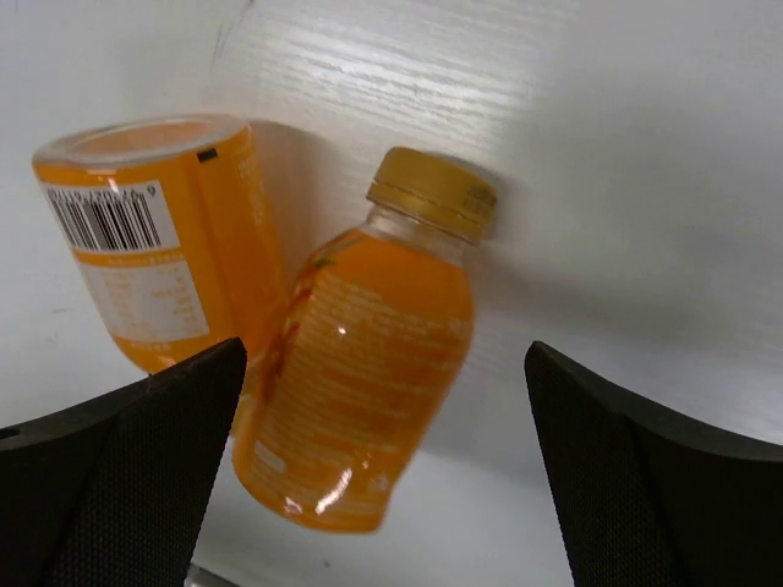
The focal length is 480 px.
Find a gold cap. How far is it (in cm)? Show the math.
Position in the image: (433, 193)
Endpoints: (378, 168), (493, 214)
Span in pixels = sqrt((493 - 378)^2 + (214 - 168)^2) = 124 px
Real span: about 3.9 cm
Distance = focal length * real span / span in pixels = 480 * 3.9 / 124 = 15.1 cm
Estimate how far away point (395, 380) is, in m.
0.137
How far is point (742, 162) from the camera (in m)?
0.150
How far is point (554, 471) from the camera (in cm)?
12.1
